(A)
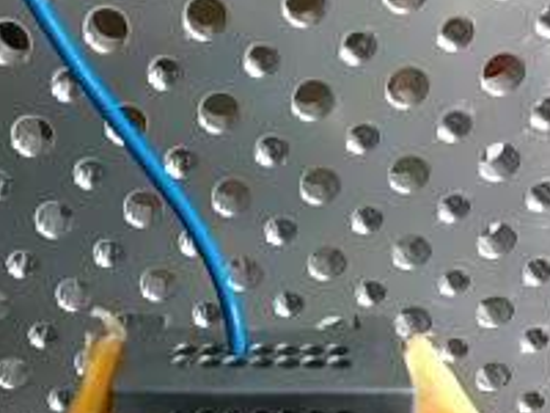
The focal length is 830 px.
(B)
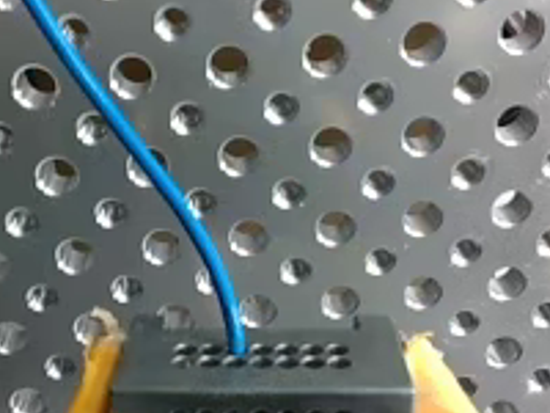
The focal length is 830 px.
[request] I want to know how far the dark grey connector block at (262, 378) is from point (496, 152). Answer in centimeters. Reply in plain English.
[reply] The dark grey connector block at (262, 378) and point (496, 152) are 10 cm apart.
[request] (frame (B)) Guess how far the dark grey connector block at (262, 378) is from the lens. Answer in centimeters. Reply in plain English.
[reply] The dark grey connector block at (262, 378) has a depth from the camera of 11 cm.
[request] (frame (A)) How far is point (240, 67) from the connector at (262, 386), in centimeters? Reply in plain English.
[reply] The straight-line distance between point (240, 67) and the connector at (262, 386) is 8 cm.
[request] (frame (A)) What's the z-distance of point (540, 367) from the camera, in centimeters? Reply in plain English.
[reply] As far as I can tell, point (540, 367) is 21 cm from the camera.
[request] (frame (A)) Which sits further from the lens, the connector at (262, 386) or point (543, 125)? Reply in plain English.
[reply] Of point (543, 125) and the connector at (262, 386), the more remote from the camera is point (543, 125).
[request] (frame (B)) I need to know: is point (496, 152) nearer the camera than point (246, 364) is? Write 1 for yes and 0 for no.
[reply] 0
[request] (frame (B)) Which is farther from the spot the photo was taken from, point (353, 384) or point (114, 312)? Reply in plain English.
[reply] When point (353, 384) and point (114, 312) are compared by camera distance, the farther is point (114, 312).
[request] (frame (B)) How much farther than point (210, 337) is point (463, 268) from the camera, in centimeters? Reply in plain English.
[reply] The camera's distance to point (463, 268) is greater than its distance to point (210, 337) by 8 cm.
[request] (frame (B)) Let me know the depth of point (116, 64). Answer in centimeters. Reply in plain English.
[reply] Point (116, 64) sits 17 cm from the camera.
